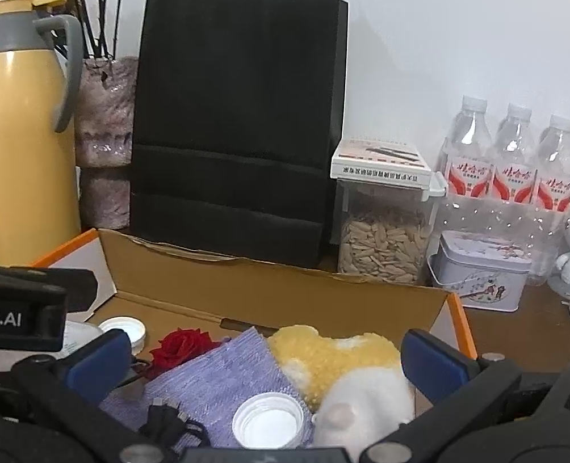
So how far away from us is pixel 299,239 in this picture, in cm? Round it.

About 48 centimeters.

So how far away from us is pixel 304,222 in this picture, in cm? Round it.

About 48 centimeters.

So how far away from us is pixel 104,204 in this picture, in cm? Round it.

About 55 centimeters.

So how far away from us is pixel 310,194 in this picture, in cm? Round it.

About 46 centimeters.

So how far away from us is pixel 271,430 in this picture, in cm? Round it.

About 22 centimeters.

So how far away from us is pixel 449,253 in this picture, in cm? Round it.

About 43 centimeters.

